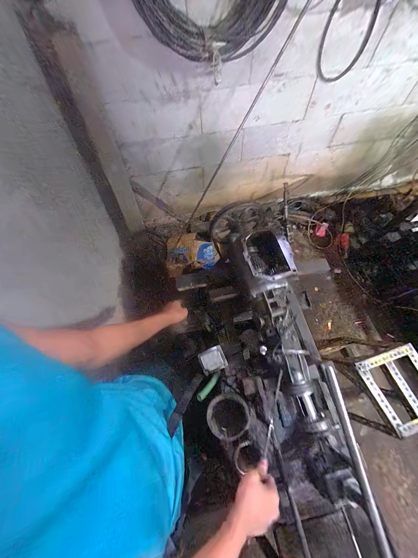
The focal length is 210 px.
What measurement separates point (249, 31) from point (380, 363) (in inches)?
53.15

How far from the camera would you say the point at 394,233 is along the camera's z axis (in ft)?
4.319

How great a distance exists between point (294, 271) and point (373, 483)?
1.351 m

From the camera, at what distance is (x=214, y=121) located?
43.64 inches

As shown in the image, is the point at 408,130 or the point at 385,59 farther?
the point at 408,130

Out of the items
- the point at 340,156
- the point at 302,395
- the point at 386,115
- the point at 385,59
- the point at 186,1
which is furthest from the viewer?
the point at 340,156

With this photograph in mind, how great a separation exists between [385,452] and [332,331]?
0.668 meters

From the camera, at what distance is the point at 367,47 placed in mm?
941

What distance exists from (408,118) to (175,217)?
164.3 cm

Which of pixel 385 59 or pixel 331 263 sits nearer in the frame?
pixel 385 59

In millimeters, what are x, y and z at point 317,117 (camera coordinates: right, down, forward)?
(624, -927, 1186)

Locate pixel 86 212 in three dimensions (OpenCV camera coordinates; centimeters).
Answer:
(-54.7, -29.6, 91.8)

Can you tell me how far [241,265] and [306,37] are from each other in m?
1.008

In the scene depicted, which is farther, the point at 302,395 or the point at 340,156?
the point at 340,156

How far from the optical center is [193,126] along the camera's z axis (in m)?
1.127

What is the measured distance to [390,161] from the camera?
1497 millimetres

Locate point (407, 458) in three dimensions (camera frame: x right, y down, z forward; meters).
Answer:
(1.041, 0.942, 1.082)

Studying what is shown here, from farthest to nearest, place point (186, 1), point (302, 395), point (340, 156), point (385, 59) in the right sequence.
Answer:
point (340, 156) > point (385, 59) > point (186, 1) > point (302, 395)

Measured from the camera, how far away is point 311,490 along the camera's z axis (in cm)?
50.5

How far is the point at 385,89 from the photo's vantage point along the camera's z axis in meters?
1.115

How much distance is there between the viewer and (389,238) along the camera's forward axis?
4.369 ft

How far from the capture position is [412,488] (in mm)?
1044

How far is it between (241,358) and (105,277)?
2.679 ft
